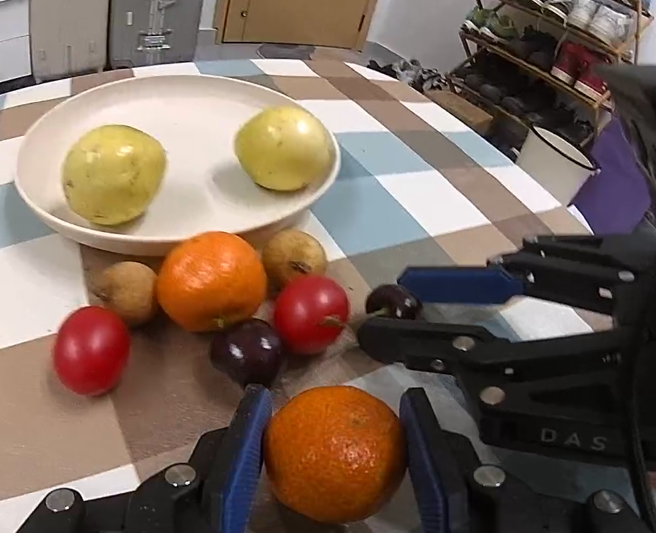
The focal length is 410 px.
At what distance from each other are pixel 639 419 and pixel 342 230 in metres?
0.181

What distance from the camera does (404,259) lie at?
0.229 meters

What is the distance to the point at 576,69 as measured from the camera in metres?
1.098

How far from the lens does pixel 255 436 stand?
0.319 feet

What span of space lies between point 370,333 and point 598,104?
1.388 meters

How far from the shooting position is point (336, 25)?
2.079 metres

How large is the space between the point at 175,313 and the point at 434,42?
2.202 m

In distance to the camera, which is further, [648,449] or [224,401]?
[224,401]

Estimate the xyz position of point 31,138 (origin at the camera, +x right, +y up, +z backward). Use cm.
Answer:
(-18.0, 8.1, -19.3)

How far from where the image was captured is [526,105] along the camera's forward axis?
133.3cm

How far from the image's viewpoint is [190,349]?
6.17 inches

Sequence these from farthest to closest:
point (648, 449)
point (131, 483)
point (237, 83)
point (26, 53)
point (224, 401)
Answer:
point (26, 53)
point (237, 83)
point (224, 401)
point (131, 483)
point (648, 449)

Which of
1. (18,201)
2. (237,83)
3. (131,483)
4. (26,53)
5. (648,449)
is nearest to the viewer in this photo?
(648,449)

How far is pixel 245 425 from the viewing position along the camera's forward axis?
0.317ft

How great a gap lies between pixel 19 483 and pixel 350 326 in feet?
0.506

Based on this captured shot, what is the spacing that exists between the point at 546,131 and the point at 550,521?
1.380 metres

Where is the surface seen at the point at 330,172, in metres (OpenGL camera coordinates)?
(0.001, 0.053, -0.226)

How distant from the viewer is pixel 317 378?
162 millimetres

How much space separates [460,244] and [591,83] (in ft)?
4.203

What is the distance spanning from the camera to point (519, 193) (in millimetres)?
335

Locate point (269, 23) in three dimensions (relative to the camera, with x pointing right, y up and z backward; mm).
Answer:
(-313, 1296, -1896)

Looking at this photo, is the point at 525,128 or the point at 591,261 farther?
the point at 525,128

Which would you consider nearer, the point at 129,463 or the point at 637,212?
the point at 129,463
